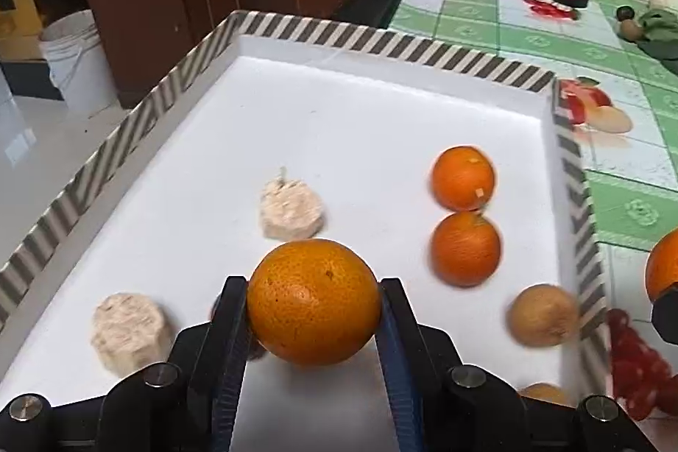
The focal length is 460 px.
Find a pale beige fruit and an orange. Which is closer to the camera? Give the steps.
Pale beige fruit: at (543, 316), depth ≈ 15.4 cm
Orange: at (314, 302), depth ≈ 10.0 cm
Depths: 10.0 < 15.4
Closer: orange
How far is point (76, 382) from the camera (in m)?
0.15
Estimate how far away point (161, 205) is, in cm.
21.9
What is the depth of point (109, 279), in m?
0.19
